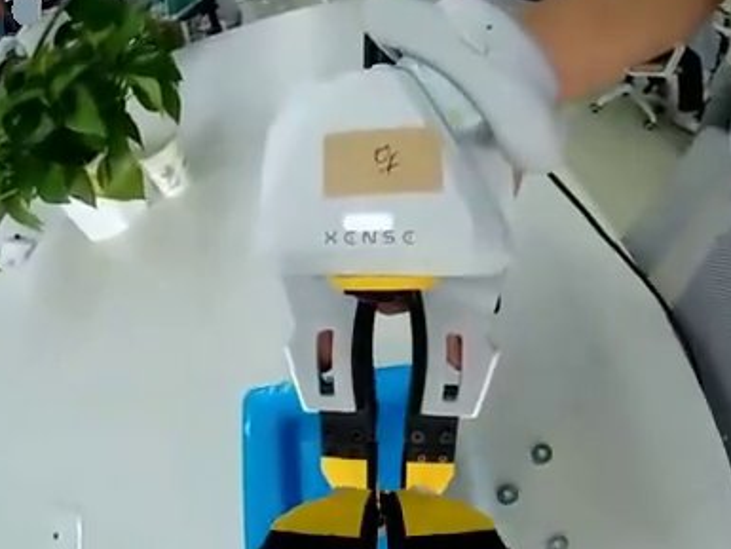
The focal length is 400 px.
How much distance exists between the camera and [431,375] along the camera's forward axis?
0.15 metres

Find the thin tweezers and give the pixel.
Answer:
[376,496]

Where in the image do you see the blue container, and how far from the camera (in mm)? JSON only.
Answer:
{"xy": [272, 451], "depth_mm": 263}

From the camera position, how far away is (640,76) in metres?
1.73

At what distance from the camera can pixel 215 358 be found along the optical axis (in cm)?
34.6

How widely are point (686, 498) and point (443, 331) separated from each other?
258 millimetres

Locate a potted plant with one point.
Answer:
(52, 109)

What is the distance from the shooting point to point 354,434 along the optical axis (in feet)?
0.51

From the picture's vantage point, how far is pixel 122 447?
0.977ft

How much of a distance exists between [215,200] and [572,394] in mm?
473

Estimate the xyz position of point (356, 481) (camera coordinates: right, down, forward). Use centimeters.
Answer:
(-0.5, 8.8, 15.5)

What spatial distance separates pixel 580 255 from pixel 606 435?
181mm

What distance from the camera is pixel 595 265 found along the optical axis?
1.125ft

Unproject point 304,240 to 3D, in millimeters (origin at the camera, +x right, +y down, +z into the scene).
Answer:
(-13, -7, 85)

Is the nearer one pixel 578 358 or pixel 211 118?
pixel 578 358

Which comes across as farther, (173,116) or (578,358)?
(173,116)

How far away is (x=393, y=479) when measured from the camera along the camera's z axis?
0.829 ft

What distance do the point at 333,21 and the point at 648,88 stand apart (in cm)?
194.4

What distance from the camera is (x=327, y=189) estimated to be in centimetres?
8.4

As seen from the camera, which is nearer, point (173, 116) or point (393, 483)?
point (393, 483)
